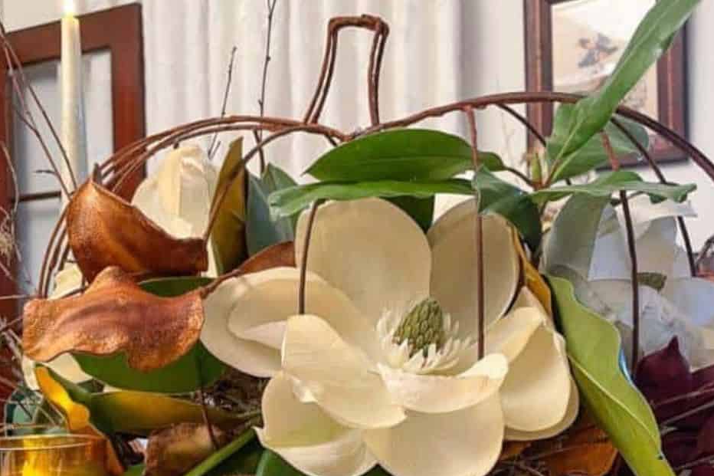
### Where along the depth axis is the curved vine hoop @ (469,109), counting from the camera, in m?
0.734 m

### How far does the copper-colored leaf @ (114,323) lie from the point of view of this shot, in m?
0.695 m

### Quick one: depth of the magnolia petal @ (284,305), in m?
0.758 m

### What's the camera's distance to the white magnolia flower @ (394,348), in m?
0.759 m

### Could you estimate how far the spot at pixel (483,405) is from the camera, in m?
0.708 m

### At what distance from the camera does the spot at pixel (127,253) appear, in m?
0.760 m

